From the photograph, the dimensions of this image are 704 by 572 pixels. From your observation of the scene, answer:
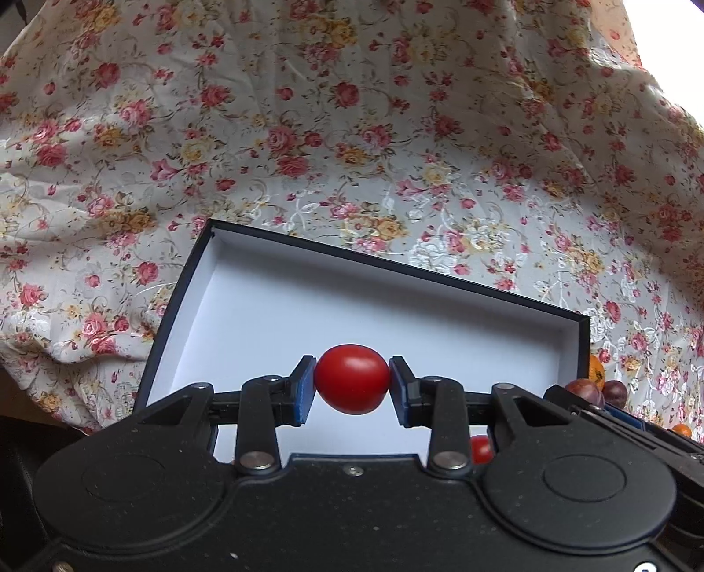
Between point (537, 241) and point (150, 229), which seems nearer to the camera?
point (150, 229)

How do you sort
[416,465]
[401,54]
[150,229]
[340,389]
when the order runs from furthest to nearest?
[150,229] > [401,54] > [340,389] > [416,465]

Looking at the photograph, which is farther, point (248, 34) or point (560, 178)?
point (560, 178)

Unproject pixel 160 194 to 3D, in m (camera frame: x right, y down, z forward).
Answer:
(-0.180, -0.085, 0.257)

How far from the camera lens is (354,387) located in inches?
4.98

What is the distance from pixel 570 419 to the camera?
68 mm

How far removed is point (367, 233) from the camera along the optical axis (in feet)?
0.949

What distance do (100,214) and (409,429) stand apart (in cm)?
31.4

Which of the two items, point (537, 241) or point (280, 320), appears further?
point (537, 241)

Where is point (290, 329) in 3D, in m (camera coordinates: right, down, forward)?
(-0.049, 0.032, 0.247)

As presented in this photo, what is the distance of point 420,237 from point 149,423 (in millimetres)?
260

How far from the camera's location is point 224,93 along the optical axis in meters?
0.238

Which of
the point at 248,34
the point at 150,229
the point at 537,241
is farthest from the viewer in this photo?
the point at 537,241

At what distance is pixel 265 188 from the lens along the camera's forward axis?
30.3cm

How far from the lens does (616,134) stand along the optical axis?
24.8 centimetres

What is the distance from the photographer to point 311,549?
0.039 meters

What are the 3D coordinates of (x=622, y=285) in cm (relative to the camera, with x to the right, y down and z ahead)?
(29.9, -0.1, 27.8)

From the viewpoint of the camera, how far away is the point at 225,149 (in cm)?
26.9

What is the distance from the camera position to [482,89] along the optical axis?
271 mm

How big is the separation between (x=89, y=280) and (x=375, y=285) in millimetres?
263

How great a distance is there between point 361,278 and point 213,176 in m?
0.170

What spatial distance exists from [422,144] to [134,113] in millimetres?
276

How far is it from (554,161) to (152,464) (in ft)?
1.316
